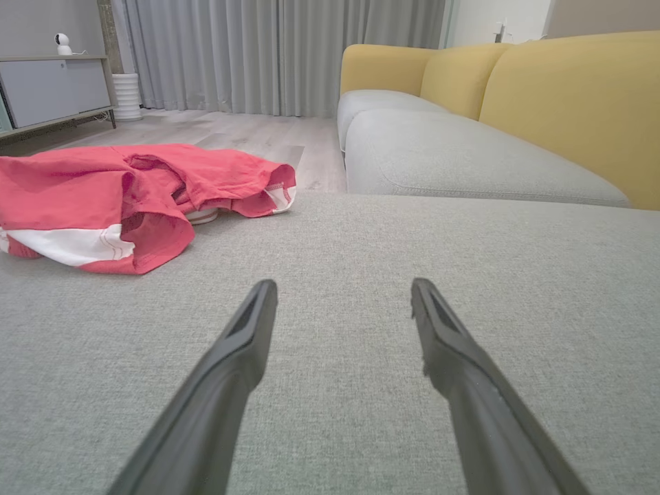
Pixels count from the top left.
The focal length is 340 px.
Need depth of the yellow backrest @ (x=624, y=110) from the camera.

75.3 cm.

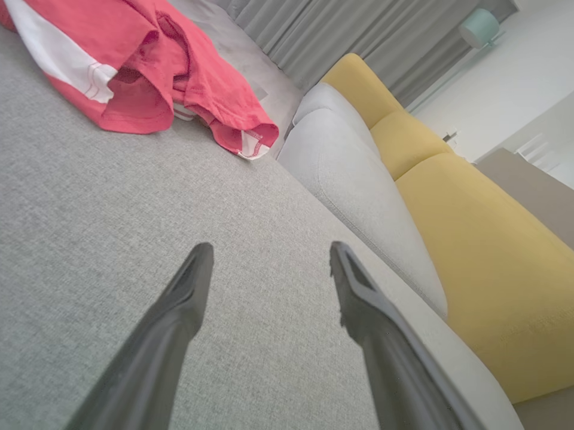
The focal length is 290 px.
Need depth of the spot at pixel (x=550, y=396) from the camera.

79.1 cm.

